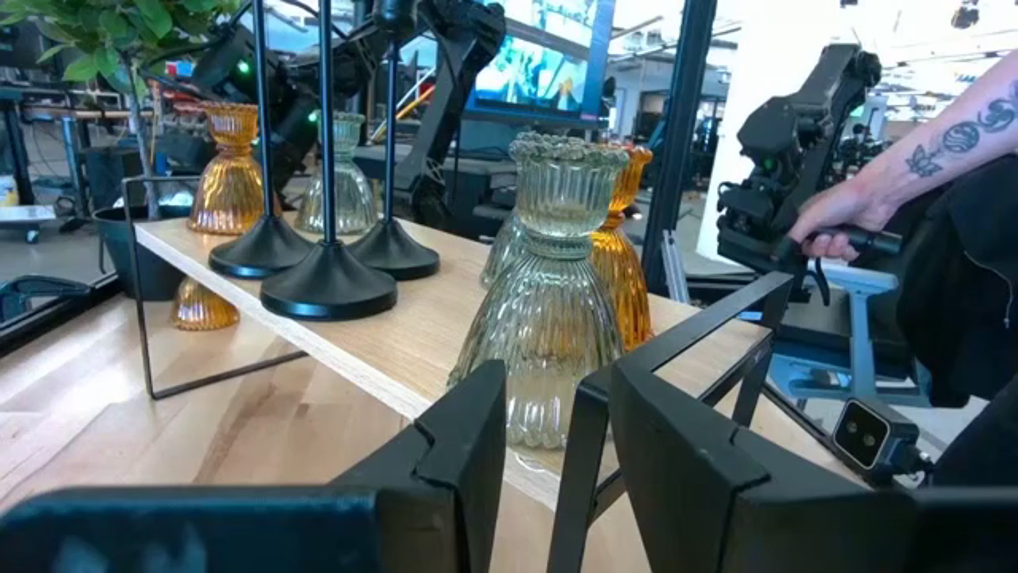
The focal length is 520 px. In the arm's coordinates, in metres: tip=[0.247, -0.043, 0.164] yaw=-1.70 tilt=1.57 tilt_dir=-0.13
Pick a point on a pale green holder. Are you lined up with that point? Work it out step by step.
Pale green holder: at (547, 303)
Going straight down, the gripper lands: below the image
Gap right in the image ≈ 0.000 m
Gap up in the image ≈ 0.050 m
Image right, in the arm's axes = (cos(yaw), sin(yaw)) = (cos(-1.70), sin(-1.70)) = (-0.129, -0.992)
Image up, in the arm's axes = (-sin(yaw), cos(yaw)) = (0.992, -0.129)
Move = gap right × image right + gap up × image up = 0.000 × (-0.129, -0.992) + 0.050 × (0.992, -0.129) = (0.050, -0.006) m
Target = tip + move = (0.247, -0.043) + (0.050, -0.006) = (0.297, -0.049) m
Length of the move = √(0.050² + (-0.006)²) = 0.050 m
Lined up (within 0.02 m)? 0.050 ≥ 0.02, so no
